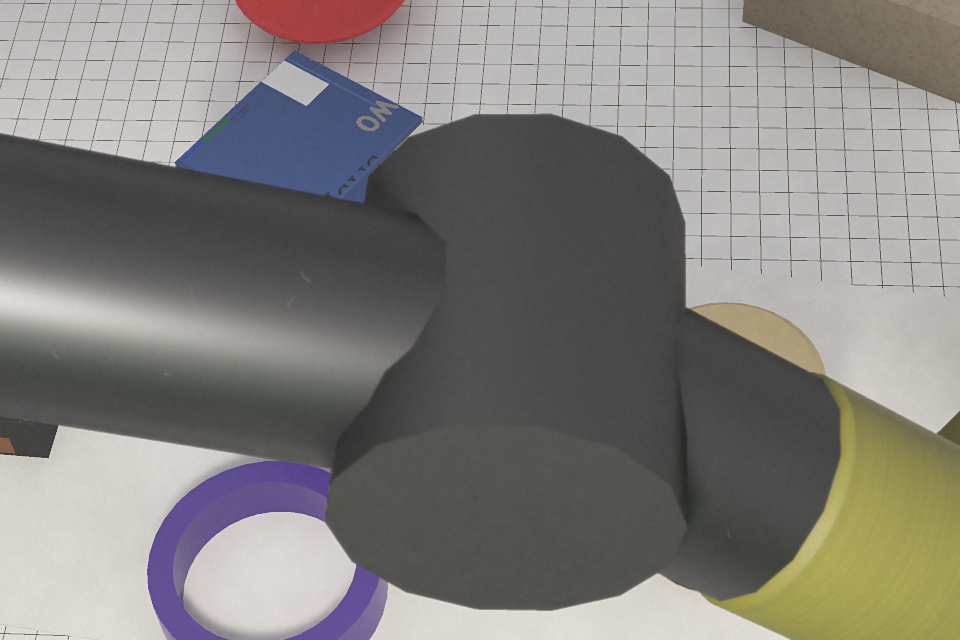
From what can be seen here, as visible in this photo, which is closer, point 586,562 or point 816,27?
point 586,562

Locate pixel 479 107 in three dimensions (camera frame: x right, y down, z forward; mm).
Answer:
(0, -106, 1001)

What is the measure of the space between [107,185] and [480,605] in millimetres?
126

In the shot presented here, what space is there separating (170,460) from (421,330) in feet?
1.63

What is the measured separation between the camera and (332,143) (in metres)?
0.81

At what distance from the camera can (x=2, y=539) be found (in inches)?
34.00

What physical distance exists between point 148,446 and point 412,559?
0.48 m

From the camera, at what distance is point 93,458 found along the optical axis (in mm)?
886

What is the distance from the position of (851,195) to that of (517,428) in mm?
596

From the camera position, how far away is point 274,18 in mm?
1039

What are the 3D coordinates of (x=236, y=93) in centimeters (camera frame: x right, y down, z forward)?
(-12.4, -11.5, 101.6)

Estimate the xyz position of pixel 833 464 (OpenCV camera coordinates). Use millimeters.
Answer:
(78, 32, 444)

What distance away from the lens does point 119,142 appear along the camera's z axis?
1001 mm

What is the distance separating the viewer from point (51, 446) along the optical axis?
0.89m

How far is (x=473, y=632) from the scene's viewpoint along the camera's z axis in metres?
0.82

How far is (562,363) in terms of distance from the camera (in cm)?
39.7

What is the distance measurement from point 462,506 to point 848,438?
9.5 cm

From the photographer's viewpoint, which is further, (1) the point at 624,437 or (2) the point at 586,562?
(2) the point at 586,562

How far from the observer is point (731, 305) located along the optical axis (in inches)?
30.68

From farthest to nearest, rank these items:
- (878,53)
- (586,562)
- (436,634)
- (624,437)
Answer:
(878,53)
(436,634)
(586,562)
(624,437)

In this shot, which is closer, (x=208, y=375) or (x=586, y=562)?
(x=208, y=375)

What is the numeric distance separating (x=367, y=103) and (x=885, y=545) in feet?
1.38

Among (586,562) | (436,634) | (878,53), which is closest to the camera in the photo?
(586,562)
